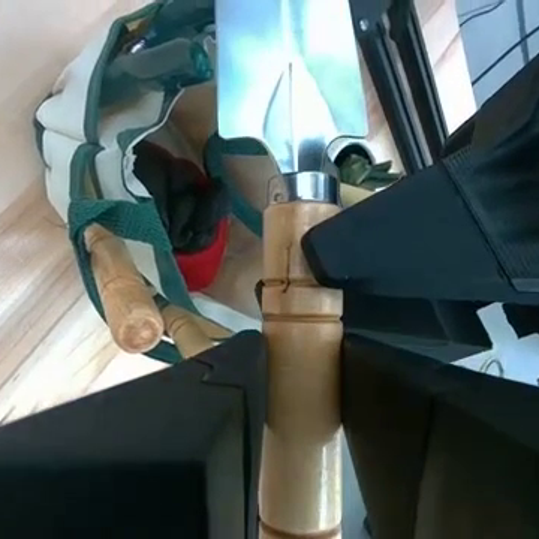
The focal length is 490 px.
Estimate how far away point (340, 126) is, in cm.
10.4
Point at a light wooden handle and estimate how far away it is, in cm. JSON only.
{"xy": [187, 336], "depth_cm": 23.3}
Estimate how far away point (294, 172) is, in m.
0.098
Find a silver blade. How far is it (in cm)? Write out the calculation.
Location: (288, 60)
Edges: (217, 87), (361, 84)
Size in the image = √((361 − 217)² + (87 − 84)²) = 144 px
Actual size ≈ 3.2 cm
Depth = focal length × actual size / size in the image = 490 × 3.2 / 144 = 10.9 cm
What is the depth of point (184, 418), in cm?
4.7
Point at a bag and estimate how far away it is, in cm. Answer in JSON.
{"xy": [128, 110], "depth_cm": 17.7}
